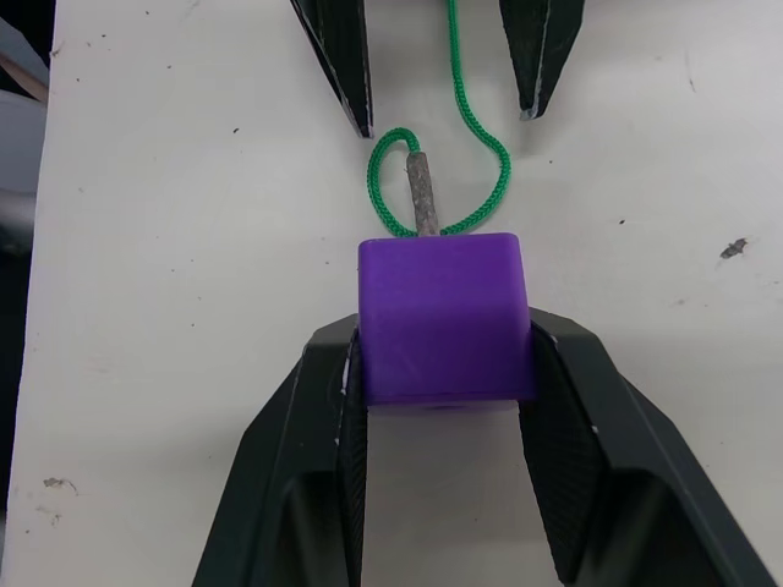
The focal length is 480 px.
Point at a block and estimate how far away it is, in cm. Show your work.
Location: (444, 319)
Endpoints: (359, 324), (528, 315)
Apparent span = sqrt((528 - 359)**2 + (324 - 315)**2) = 169 px
Physical span ~ 2.8 cm
Distance = focal length * physical span / apparent span = 480 * 2.8 / 169 = 8.0 cm
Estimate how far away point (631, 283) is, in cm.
10.9
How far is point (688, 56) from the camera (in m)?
0.127
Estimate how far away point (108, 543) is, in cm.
9.7
